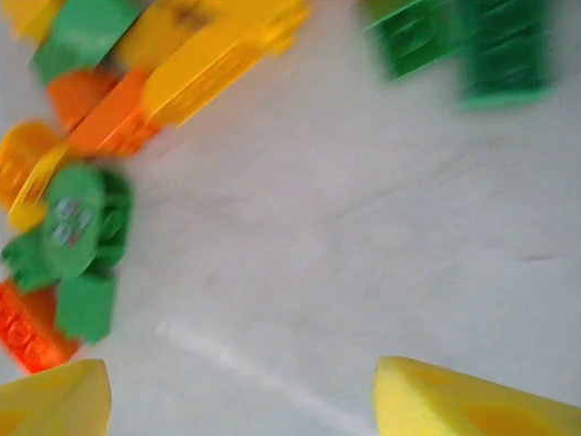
Question: Would the orange lego at [19, 319] have to move leftward in the image to sit directly above or below the green lego at [407, 13]?
Answer: no

Question: In standard pixel coordinates, does the yellow brick at [213, 58] have a smaller x-coordinate than the green lego at [407, 13]?
Answer: yes

Question: Scanning the camera image from right to left, does the orange lego at [19, 319] show up earlier than the gripper?
Answer: no

Question: Which way would a fan aimed from the yellow brick at [213, 58] at the red-orange lego at [76, 92] push the air, right or left as seen by the camera?
Answer: left

Question: If a scanner read this picture from top to bottom, which of the yellow brick at [213, 58] or the orange lego at [19, 319] would get scanned last?
Answer: the orange lego

